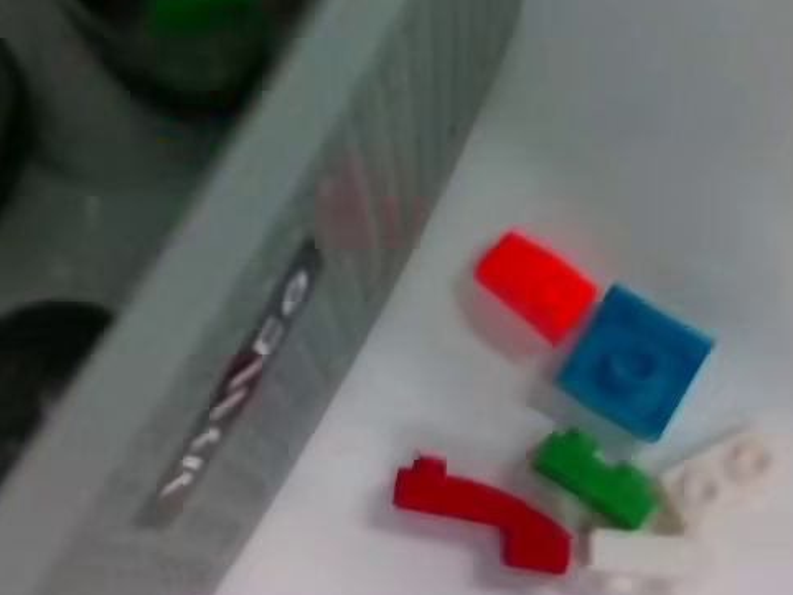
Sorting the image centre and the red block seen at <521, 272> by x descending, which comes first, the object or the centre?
the object

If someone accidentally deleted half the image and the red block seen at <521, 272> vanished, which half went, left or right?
right

